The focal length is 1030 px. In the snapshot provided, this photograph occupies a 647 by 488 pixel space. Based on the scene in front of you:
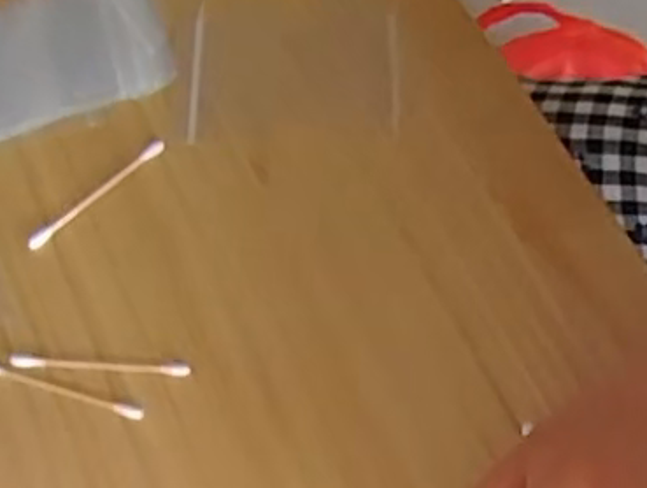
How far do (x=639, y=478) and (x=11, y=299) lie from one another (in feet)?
0.866

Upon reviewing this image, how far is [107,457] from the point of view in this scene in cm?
40.2

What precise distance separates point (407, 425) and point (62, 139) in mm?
206

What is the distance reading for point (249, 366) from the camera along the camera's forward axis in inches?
16.41

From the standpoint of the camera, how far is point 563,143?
47.5cm

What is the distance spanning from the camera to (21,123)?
1.564 feet

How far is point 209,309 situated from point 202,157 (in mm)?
76

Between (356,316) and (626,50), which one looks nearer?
(356,316)

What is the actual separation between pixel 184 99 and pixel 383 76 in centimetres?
9.2

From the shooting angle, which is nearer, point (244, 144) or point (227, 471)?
point (227, 471)

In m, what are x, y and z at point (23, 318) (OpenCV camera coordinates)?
(-0.123, 0.031, 0.432)

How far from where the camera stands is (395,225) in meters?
0.445

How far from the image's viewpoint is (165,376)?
415 millimetres

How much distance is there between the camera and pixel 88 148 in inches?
18.57

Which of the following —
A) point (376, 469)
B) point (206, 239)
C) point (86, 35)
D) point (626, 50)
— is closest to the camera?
point (376, 469)

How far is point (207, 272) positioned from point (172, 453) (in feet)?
0.258

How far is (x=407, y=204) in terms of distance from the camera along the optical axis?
1.472ft

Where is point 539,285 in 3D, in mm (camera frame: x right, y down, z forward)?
(89, 17, 421)

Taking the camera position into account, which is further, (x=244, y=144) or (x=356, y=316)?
(x=244, y=144)

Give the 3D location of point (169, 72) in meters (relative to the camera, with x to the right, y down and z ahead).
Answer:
(-0.071, -0.079, 0.485)

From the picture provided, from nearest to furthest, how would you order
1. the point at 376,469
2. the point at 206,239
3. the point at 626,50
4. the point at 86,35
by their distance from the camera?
the point at 376,469 < the point at 206,239 < the point at 86,35 < the point at 626,50

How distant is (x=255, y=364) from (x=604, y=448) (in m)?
0.149

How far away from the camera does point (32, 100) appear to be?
1.577ft
